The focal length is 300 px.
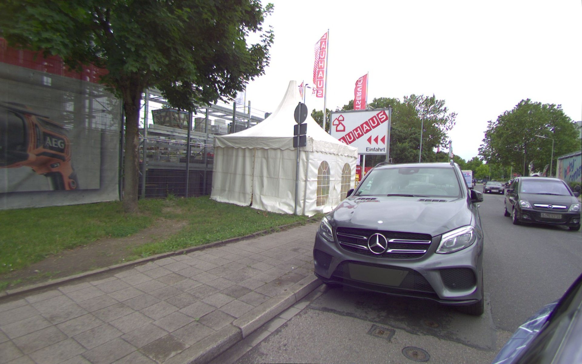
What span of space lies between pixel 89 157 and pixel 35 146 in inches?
48.9

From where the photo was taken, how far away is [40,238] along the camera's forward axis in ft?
15.8

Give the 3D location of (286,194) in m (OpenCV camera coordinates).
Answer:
(-0.01, 0.49, 9.44)

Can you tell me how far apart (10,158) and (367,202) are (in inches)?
322

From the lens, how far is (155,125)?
10641 millimetres

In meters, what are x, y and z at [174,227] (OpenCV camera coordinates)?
(-2.52, 1.04, 6.69)

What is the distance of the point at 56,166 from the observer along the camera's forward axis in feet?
25.6

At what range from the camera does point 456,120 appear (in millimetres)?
63822

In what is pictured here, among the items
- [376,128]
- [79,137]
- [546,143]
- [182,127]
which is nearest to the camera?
[79,137]

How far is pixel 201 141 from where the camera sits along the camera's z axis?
11863 mm

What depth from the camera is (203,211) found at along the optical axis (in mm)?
8520

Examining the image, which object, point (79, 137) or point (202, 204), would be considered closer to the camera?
point (79, 137)

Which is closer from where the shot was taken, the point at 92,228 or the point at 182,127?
the point at 92,228

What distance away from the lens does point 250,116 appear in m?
15.0

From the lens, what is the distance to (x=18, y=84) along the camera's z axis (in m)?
7.09

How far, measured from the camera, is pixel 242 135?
1046 centimetres

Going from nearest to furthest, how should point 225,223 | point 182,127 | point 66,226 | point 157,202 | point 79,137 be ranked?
point 66,226
point 225,223
point 79,137
point 157,202
point 182,127

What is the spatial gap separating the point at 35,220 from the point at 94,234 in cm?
167

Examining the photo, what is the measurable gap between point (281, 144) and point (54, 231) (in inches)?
239

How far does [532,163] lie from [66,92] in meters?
98.3

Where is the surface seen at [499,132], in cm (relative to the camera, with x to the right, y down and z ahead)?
(5444, -1131, 7707)

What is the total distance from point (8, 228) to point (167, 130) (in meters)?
6.31

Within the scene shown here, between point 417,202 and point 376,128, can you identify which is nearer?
point 417,202
